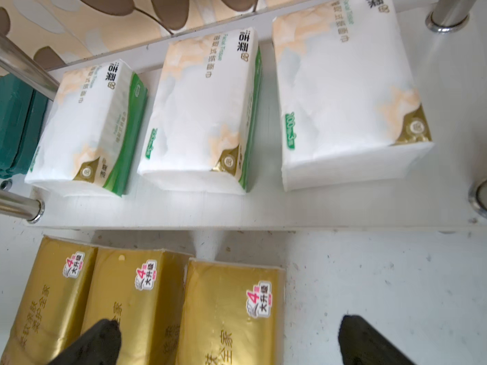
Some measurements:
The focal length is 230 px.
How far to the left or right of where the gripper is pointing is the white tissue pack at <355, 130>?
Right 81 mm
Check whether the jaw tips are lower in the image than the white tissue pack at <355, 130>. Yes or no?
Yes
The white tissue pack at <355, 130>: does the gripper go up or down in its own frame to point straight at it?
Up
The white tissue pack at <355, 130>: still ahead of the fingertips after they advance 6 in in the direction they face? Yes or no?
No
